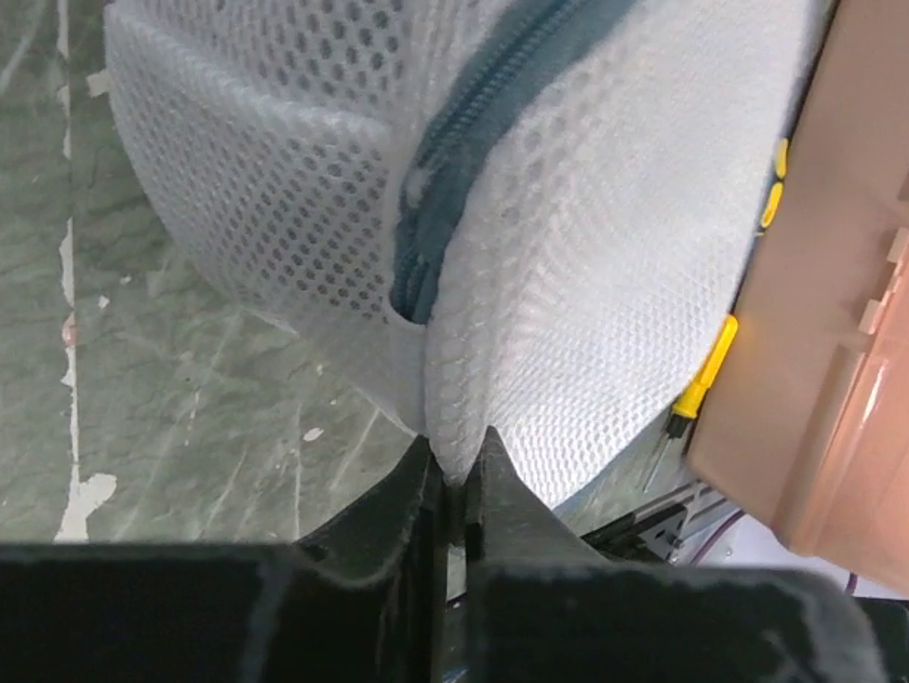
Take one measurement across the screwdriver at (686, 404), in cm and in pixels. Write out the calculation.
Physical size ≈ 14.9 cm
Opposite edges: (643, 492), (731, 316)
Size in the image = √((731 − 643)² + (492 − 316)²) = 197 px
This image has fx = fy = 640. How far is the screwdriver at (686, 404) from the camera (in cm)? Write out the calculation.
Distance from the camera = focal length × physical size / size in the image = 640 × 14.9 / 197 = 48.4 cm
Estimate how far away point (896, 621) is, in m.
0.176
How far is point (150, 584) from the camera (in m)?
0.033
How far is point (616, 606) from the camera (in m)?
0.032
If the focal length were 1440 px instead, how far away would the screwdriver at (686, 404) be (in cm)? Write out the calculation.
Distance from the camera = focal length × physical size / size in the image = 1440 × 14.9 / 197 = 108.9 cm
